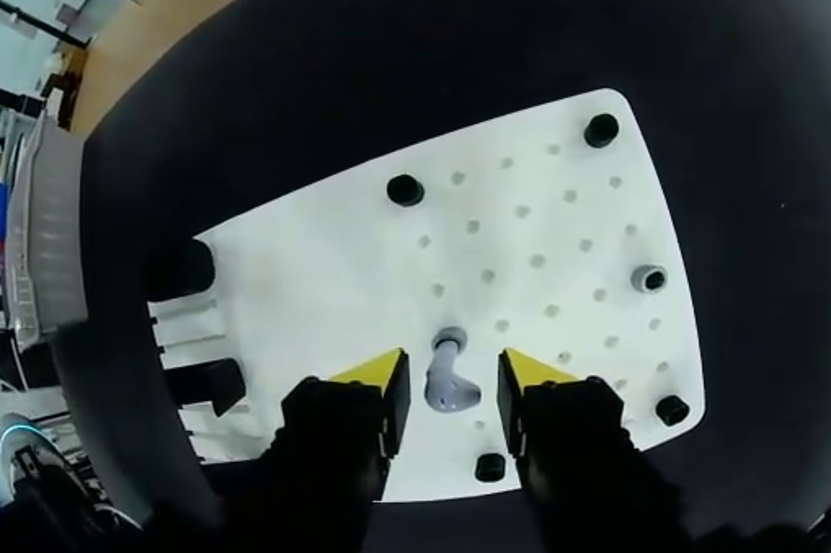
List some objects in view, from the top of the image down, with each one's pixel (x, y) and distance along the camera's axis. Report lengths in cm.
black cylindrical knob: [601, 129]; 11.9 cm
black cylindrical knob: [404, 190]; 12.6 cm
white perforated board: [546, 232]; 12.9 cm
gray plastic part: [640, 274]; 11.7 cm
gray plastic part: [444, 390]; 9.6 cm
black cylindrical knob: [671, 410]; 10.8 cm
black cylindrical knob: [490, 467]; 11.6 cm

